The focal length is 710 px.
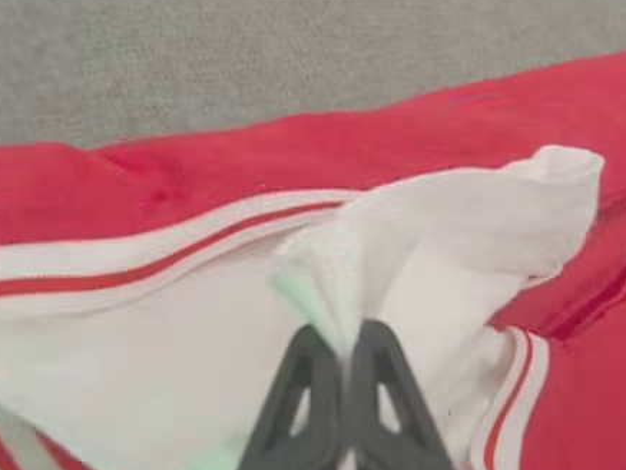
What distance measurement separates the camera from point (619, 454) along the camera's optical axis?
0.215m

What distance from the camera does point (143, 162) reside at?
0.643 feet

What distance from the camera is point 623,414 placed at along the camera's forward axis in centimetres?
22.2

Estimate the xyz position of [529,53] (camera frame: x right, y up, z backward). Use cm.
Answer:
(9.6, 8.1, -30.3)

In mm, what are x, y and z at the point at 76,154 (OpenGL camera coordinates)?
(-62, 22, -190)

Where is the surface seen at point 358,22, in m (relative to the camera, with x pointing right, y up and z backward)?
(0.018, 0.083, -0.271)

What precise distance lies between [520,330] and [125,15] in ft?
0.534

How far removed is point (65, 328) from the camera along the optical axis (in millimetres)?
160

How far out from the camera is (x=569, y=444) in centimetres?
20.8

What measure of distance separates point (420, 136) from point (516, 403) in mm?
95

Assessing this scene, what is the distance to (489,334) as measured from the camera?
0.204 meters

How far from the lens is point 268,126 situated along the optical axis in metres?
0.222

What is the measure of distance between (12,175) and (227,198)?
0.177 ft

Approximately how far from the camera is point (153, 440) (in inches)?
6.00

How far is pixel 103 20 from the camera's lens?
228mm
